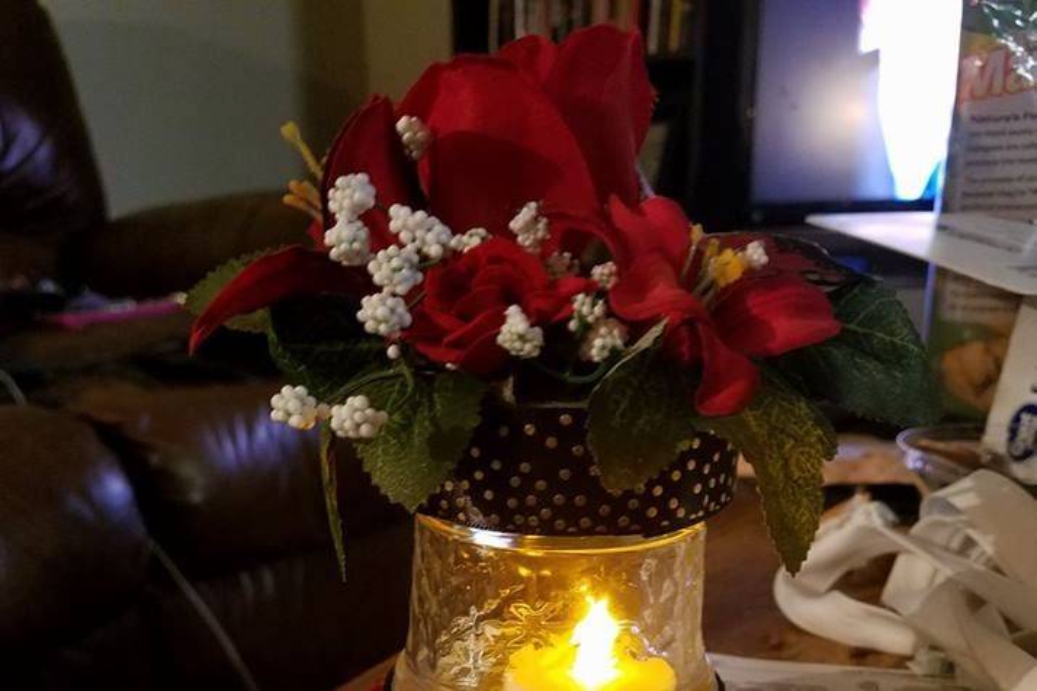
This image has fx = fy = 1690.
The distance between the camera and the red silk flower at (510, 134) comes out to 20.5 inches.
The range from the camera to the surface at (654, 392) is 19.5 inches.
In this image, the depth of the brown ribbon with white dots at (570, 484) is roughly 20.4 inches.
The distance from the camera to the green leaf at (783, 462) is 20.2 inches.
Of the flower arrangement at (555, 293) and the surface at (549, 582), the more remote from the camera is the surface at (549, 582).
